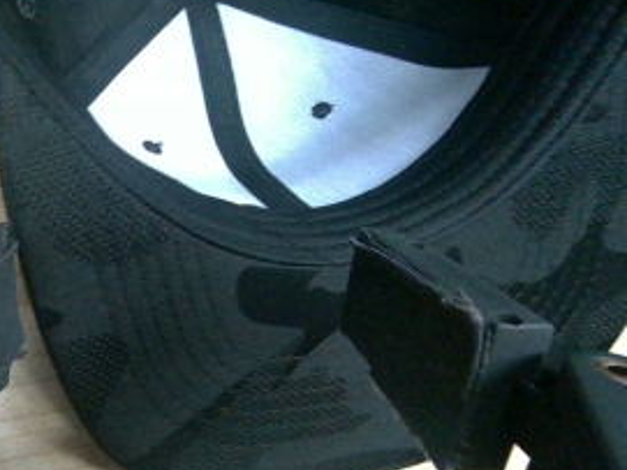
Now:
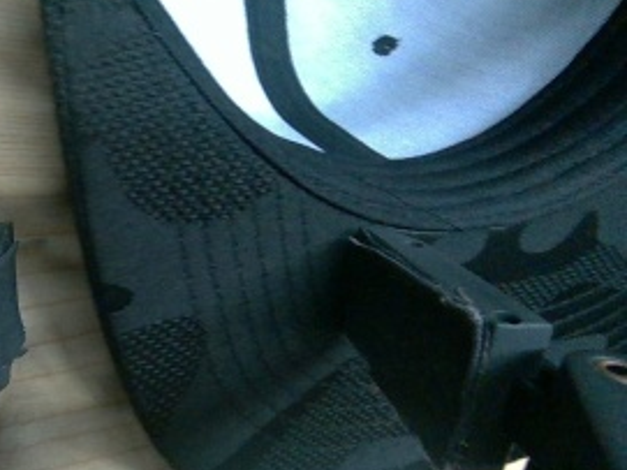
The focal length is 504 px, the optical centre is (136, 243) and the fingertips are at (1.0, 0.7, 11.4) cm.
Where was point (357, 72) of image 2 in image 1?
[298, 134]
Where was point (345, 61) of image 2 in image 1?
[289, 124]
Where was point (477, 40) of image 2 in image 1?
[393, 105]
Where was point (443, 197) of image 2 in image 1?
[327, 239]
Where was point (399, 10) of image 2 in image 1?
[332, 81]
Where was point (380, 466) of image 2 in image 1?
[293, 464]
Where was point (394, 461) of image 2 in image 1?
[305, 460]
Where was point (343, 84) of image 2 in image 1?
[287, 144]
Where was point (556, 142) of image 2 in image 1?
[428, 193]
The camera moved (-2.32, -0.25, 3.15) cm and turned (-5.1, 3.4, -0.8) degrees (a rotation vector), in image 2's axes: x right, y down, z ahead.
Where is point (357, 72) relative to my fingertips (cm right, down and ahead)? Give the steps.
Match in image 1: (298, 134)
Lens distortion: small
Corrected for the turn = (298, 134) rotated by (5.1, -3.4, 0.8) degrees = (271, 90)
Disparity in x = 271 - 357 = -86 px
Pixels from centre = 271 - 136 = 135 px
Depth = (focal length * move right - pixels from centre * move ahead) / disparity = (504 * (-2.32) - 135 * 3.15) / (-86) = (-1169.28 - 425.25) / (-86) = -1594.53 / (-86) = 18.5 cm
Right of the camera = (x - centre x) * depth / focal length = (357 - 136) * 18.5 / 504 = 8.1 cm
Down from the camera = (y - centre y) * depth / focal length = (72 - 243) * 18.5 / 504 = -6.3 cm
From the fingertips = (right, down, depth) - fingertips = (8.1, -6.3, 18.5) - (1.0, 0.7, 11.4) = (7.1, -7.0, 7.1) cm
Between the fingers? no
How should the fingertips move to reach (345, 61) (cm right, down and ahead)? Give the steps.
Match in image 1: (289, 124)
Lens distortion: small
Corrected for the turn = (289, 124) rotated by (5.1, -3.4, 0.8) degrees = (262, 80)
Disparity in x = 262 - 345 = -83 px
Pixels from centre = 262 - 136 = 126 px
Depth = (focal length * move right - pixels from centre * move ahead) / disparity = (504 * (-2.32) - 126 * 3.15) / (-83) = (-1169.28 - 396.9) / (-83) = -1566.18 / (-83) = 18.9 cm
Right of the camera = (x - centre x) * depth / focal length = (345 - 136) * 18.9 / 504 = 7.8 cm
Down from the camera = (y - centre y) * depth / focal length = (61 - 243) * 18.9 / 504 = -6.8 cm
From the fingertips = (right, down, depth) - fingertips = (7.8, -6.8, 18.9) - (1.0, 0.7, 11.4) = (6.8, -7.5, 7.5) cm
Between the fingers? no
